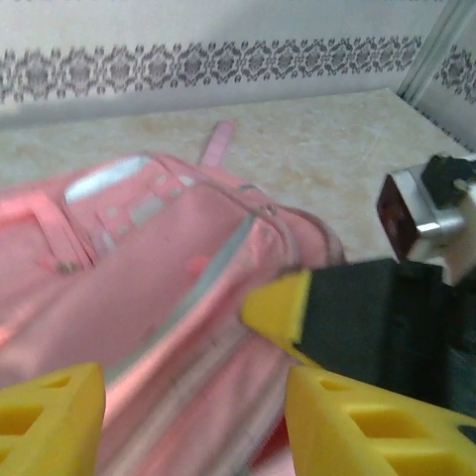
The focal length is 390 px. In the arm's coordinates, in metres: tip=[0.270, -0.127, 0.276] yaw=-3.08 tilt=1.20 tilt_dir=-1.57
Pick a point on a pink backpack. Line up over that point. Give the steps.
Pink backpack: at (91, 237)
Spot straight below the gripper: below the picture
Offset right in the picture ≈ -0.072 m
Offset up in the picture ≈ 0.220 m
Picture right, in the arm's axes = (cos(yaw), sin(yaw)) = (cos(-3.08), sin(-3.08)) = (-0.998, -0.062)
Picture up, in the arm's axes = (-sin(yaw), cos(yaw)) = (0.062, -0.998)
Move = offset right * picture right + offset up * picture up = -0.072 * (-0.998, -0.062) + 0.220 * (0.062, -0.998) = (0.085, -0.215) m
New position = tip + move = (0.270, -0.127) + (0.085, -0.215) = (0.355, -0.342) m
Length of the move = sqrt(0.085^2 + (-0.215)^2) = 0.231 m
Lined up before the move (within 0.02 m)? 0.231 >= 0.02, so no
